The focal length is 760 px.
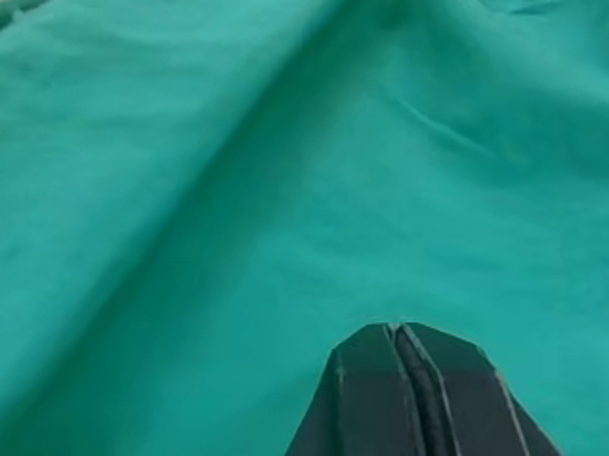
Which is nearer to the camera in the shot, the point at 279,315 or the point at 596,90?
the point at 279,315

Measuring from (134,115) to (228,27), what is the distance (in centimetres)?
3.6

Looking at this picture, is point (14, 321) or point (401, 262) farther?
point (401, 262)

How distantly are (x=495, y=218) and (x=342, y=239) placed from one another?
0.093ft

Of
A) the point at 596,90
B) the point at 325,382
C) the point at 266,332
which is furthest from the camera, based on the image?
the point at 596,90

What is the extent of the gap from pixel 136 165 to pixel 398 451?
0.06m

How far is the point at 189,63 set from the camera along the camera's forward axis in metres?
0.13

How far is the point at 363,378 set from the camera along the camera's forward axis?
71 millimetres

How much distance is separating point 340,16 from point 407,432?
12.4 cm

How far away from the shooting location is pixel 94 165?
0.11 meters

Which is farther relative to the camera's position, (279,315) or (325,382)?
(279,315)

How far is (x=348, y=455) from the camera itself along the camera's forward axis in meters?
0.06

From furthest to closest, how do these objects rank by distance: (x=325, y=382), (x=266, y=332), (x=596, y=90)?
(x=596, y=90), (x=266, y=332), (x=325, y=382)

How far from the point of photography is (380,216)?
0.13 meters

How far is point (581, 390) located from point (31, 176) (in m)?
0.08

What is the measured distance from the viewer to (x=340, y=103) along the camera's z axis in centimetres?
15.8

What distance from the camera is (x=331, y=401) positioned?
0.233 ft

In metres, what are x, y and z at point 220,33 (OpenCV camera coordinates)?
(-0.016, -0.036, 0.142)

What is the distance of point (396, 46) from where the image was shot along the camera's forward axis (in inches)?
6.98

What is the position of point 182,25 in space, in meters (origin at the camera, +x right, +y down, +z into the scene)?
(-0.022, -0.037, 0.140)

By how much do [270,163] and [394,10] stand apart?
7.0 centimetres

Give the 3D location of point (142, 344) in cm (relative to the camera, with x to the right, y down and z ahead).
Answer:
(-2.3, 1.6, 10.4)

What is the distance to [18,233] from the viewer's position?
0.314ft
